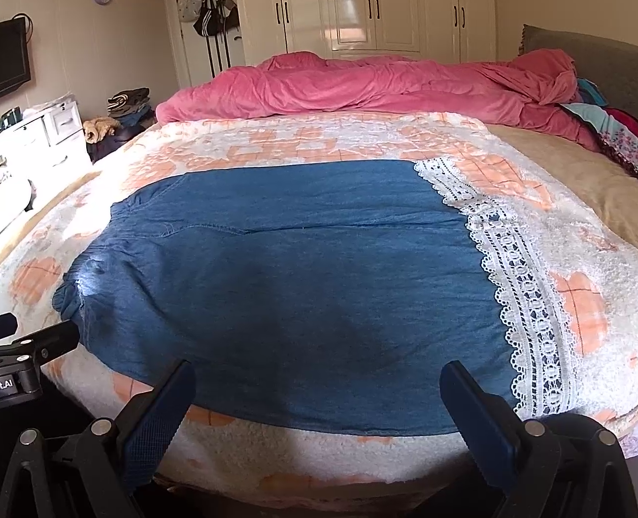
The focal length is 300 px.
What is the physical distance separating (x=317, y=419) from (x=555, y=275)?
24.7 cm

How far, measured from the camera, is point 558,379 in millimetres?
152

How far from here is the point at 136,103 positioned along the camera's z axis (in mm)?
1837

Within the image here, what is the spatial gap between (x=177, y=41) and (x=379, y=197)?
366.7 centimetres

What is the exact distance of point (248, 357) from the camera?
19.7 cm

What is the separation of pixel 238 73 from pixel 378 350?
95.4cm

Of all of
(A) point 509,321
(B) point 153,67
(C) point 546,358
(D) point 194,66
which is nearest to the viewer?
(C) point 546,358

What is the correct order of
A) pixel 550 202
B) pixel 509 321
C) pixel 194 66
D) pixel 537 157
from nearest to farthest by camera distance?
pixel 509 321
pixel 550 202
pixel 537 157
pixel 194 66

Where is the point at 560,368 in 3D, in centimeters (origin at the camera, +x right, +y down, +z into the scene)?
(17.6, 7.5, 15.6)

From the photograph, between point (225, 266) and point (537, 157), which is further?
point (537, 157)

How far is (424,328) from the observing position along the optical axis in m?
0.203

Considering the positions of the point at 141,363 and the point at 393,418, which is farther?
the point at 141,363

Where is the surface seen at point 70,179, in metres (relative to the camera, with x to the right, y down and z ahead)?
(-1.322, -0.457, 1.168)

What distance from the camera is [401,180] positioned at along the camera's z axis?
0.401 meters

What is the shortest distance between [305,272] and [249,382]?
103mm

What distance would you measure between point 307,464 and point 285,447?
2.3 cm

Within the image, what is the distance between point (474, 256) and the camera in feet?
0.811

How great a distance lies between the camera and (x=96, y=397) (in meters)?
0.196

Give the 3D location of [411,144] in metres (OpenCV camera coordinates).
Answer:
(0.178, -0.224, 0.537)

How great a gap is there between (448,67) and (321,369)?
1148 mm

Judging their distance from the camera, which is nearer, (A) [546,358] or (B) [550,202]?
(A) [546,358]

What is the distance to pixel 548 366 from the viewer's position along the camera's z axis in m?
0.160

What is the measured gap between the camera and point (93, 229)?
1.250ft
